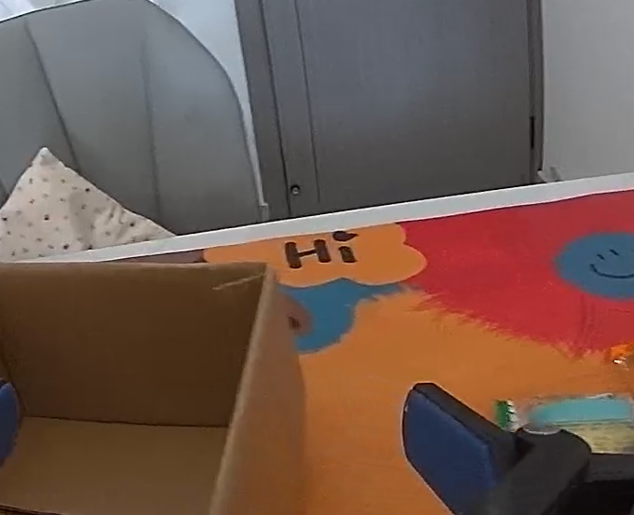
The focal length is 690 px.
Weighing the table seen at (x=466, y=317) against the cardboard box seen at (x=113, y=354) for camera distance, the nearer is the cardboard box.
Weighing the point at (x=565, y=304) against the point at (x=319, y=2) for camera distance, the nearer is the point at (x=565, y=304).
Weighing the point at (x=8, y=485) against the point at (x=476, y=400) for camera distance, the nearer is the point at (x=8, y=485).
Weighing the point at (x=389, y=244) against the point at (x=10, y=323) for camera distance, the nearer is the point at (x=10, y=323).
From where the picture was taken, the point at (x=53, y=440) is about 33.9 cm away.
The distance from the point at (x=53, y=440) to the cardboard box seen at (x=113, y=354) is 6.3 cm.
